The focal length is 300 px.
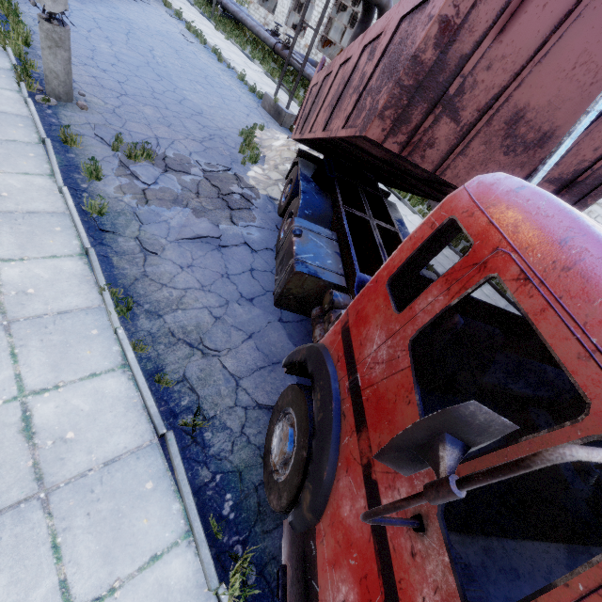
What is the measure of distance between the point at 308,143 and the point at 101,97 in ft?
18.0

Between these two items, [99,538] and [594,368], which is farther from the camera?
[99,538]

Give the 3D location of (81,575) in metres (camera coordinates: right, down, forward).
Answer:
(-1.84, 2.30, 2.52)

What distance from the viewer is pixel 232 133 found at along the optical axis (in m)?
9.99

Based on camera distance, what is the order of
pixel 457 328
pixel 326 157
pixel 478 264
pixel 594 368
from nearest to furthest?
pixel 594 368, pixel 478 264, pixel 457 328, pixel 326 157

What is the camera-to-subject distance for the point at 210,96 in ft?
37.1

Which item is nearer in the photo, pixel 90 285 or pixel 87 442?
pixel 87 442

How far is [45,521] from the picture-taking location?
2629 mm

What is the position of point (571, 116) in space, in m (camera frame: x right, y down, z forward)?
(2.76, -1.89, 3.07)

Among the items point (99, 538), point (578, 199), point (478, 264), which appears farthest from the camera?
point (578, 199)

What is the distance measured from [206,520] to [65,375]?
7.31 ft

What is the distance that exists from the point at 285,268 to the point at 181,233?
2544 mm

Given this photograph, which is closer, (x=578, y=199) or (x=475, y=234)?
(x=475, y=234)

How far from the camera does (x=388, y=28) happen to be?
347 cm

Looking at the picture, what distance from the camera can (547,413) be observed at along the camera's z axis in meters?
2.82

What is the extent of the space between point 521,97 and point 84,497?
569 cm

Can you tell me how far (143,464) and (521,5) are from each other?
215 inches

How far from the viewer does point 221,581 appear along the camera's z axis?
2871 mm

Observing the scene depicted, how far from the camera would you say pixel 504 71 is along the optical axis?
279cm

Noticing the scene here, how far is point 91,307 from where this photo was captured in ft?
13.3

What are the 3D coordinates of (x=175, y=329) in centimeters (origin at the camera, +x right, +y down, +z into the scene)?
(-183, 42, 438)

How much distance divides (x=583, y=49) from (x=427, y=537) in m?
4.04

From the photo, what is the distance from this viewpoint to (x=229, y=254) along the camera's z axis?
19.6ft
